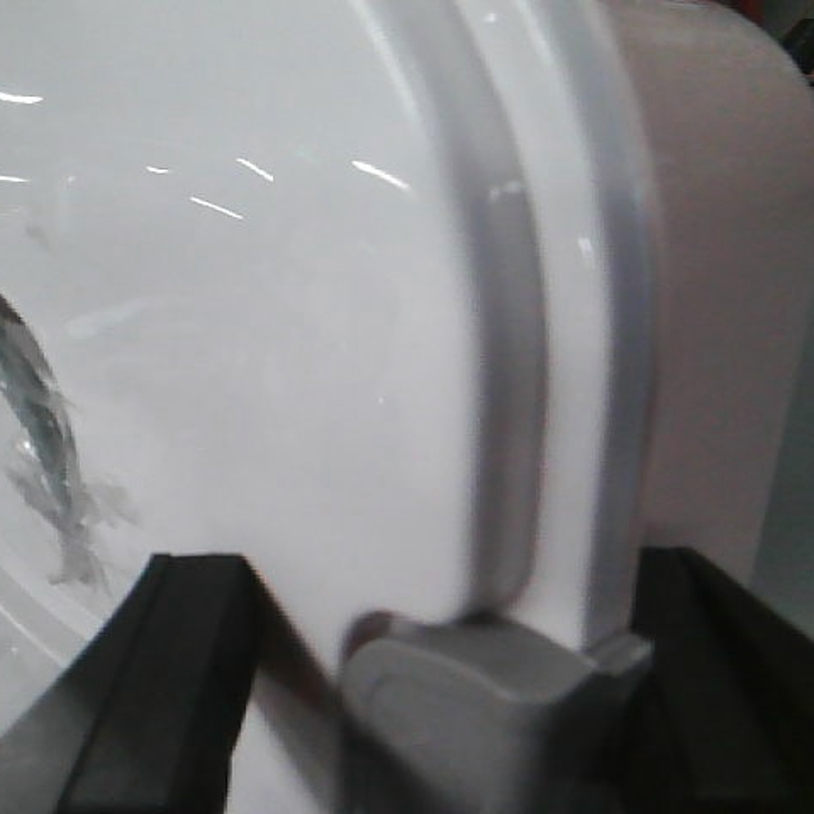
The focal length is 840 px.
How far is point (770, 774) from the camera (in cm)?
7.1
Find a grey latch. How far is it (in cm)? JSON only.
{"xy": [477, 719], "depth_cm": 8.5}
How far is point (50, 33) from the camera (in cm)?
10.7
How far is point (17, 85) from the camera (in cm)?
11.5
